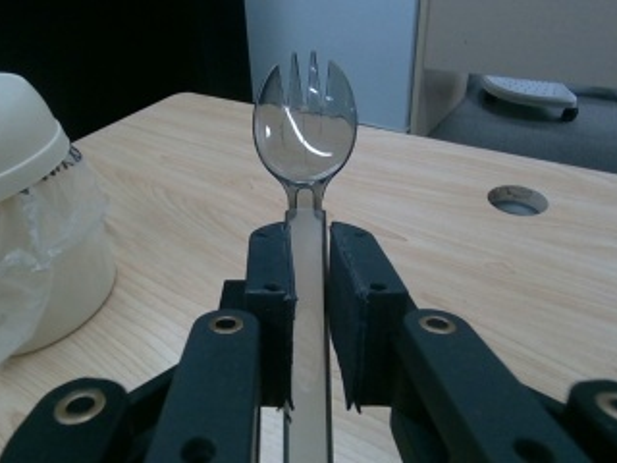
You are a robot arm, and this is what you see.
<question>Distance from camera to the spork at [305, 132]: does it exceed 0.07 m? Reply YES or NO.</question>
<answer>YES</answer>
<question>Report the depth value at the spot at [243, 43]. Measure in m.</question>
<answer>1.590 m</answer>
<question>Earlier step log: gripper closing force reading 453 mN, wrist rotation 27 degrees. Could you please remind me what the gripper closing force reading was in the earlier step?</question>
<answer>The gripper closing force reading was 453 mN.</answer>
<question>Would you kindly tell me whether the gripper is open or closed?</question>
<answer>The gripper is closed around the handle of a utensil.</answer>
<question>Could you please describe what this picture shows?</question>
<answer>A dark gripper holds a clear plastic utensil with a rounded bowl and short tines above a light wood-grain table, with a whitish container lined with a plastic bag on the left.</answer>
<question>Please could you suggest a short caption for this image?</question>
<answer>Gripper holding a clear plastic spork</answer>
